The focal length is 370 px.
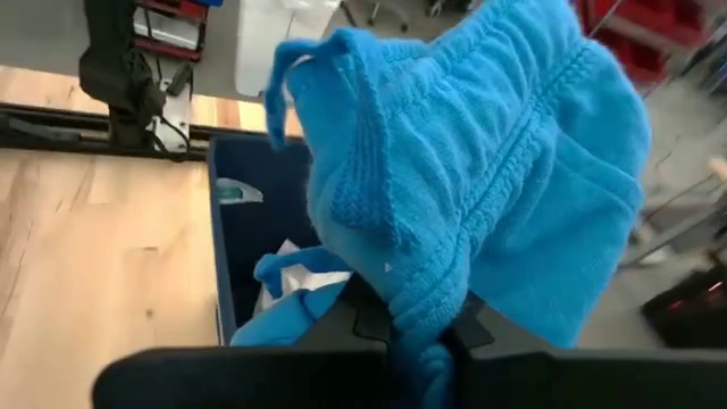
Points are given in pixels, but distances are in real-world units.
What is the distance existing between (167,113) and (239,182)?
14.97 inches

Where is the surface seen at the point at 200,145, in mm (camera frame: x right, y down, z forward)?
(-290, -108, 643)

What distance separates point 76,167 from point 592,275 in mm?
667

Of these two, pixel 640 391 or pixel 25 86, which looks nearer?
pixel 640 391

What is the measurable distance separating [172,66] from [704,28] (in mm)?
3408

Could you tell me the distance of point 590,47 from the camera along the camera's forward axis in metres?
0.121

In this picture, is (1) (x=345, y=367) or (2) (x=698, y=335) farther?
(2) (x=698, y=335)

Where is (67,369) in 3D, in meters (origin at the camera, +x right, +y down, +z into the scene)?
(-0.322, 0.175, 0.393)

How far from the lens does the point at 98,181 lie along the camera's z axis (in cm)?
54.5

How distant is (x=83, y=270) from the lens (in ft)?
1.512

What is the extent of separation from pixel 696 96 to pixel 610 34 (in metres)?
2.969

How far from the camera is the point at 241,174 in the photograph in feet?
1.195

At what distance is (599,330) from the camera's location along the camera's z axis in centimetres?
183.7

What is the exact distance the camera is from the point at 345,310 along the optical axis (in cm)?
7.0

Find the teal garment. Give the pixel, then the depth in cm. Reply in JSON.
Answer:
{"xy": [411, 298], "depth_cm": 7.2}

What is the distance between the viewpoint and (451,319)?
0.223ft

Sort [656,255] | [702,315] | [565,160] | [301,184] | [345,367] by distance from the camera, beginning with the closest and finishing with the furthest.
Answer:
[345,367] < [565,160] < [301,184] < [702,315] < [656,255]

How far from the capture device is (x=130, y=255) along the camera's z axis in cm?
49.5
